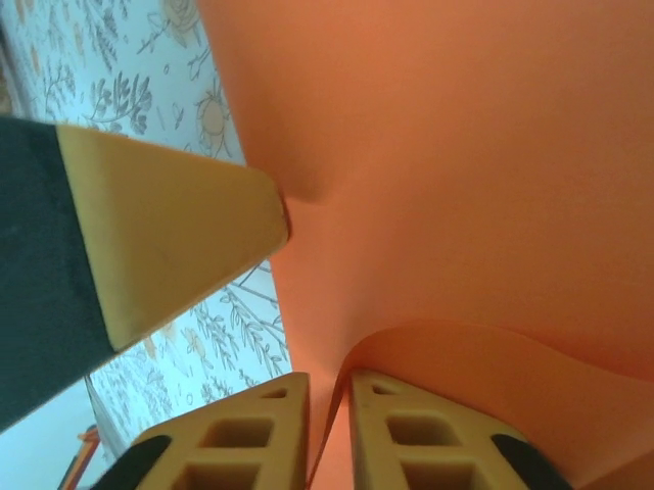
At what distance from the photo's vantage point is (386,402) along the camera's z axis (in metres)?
0.075

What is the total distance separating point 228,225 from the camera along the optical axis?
7.5 cm

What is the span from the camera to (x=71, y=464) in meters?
0.602

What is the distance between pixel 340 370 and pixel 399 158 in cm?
5.2

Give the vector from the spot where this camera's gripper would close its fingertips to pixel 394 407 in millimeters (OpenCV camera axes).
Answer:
(12, -4, -20)

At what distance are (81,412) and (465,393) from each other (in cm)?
69.4

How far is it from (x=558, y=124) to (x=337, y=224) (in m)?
0.045

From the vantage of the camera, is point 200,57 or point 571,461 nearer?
point 571,461

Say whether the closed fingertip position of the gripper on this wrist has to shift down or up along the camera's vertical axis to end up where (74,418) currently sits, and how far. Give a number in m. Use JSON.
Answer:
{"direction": "down", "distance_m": 0.224}

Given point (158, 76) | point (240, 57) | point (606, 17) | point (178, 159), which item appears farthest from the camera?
point (158, 76)

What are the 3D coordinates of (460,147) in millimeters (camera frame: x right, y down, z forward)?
(20, -15, 61)

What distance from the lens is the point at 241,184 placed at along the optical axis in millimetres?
79

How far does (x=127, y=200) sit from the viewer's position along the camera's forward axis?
6.2 centimetres

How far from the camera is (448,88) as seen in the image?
60 mm

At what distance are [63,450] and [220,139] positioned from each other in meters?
0.682

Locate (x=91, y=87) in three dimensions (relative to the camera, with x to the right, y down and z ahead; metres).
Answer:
(-0.118, -0.078, 0.199)

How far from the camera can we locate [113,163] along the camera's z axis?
0.061 meters

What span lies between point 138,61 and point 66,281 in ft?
0.387

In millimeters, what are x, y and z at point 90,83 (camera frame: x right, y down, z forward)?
(-118, -80, 199)

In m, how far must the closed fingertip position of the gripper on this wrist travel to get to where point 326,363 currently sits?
0.008

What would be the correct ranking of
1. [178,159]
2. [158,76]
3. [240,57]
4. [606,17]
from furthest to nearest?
1. [158,76]
2. [240,57]
3. [178,159]
4. [606,17]

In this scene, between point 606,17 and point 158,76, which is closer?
point 606,17

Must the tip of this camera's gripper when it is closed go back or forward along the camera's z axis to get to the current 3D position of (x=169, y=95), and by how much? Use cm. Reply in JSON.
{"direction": "forward", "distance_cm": 4.1}

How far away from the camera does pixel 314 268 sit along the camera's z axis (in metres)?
0.094

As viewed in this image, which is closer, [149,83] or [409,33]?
[409,33]

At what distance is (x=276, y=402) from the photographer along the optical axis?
7.5 cm
